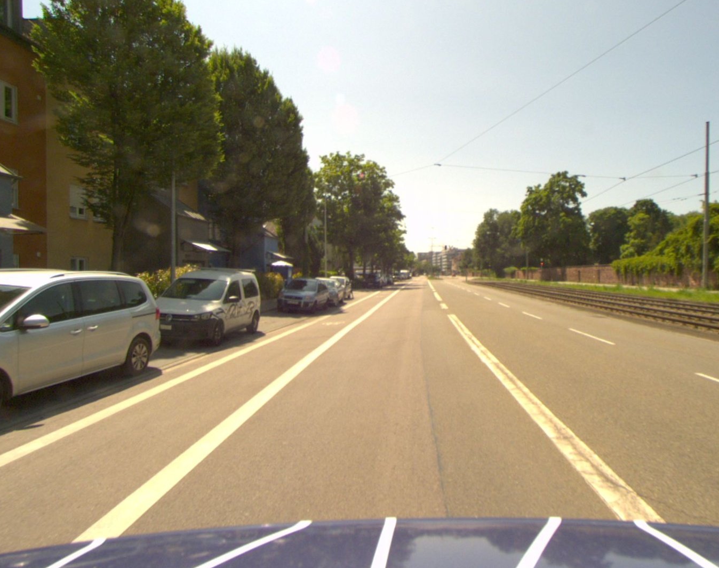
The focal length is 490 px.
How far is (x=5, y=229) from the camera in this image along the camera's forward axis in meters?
11.6

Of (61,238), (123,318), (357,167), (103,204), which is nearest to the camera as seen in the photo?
(123,318)

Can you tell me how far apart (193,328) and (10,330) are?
526cm

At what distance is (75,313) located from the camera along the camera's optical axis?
705cm

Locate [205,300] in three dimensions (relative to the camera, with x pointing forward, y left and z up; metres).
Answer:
(13.50, 4.11, -0.43)

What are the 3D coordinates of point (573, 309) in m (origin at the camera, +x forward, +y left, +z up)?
(19.66, -8.99, -1.03)

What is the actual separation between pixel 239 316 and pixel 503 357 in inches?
287

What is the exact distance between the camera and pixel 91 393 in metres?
7.75

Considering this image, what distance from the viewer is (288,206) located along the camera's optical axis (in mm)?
27719

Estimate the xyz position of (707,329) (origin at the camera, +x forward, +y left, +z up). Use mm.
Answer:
(12363, -9322, -1207)

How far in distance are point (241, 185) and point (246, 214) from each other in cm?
262

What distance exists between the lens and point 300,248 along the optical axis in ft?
158

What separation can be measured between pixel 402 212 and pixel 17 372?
2470 inches

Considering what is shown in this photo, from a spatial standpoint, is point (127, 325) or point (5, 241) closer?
point (127, 325)

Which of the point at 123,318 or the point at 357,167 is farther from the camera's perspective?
the point at 357,167

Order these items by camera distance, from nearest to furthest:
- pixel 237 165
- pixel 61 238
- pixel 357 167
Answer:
pixel 61 238
pixel 237 165
pixel 357 167

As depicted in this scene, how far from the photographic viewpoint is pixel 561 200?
239 ft

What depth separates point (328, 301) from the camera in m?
23.9

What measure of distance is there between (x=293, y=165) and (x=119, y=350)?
19846 millimetres

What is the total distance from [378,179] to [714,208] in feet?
109

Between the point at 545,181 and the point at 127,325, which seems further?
the point at 545,181

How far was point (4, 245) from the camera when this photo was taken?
12.8m

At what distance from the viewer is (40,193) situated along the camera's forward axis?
1723cm
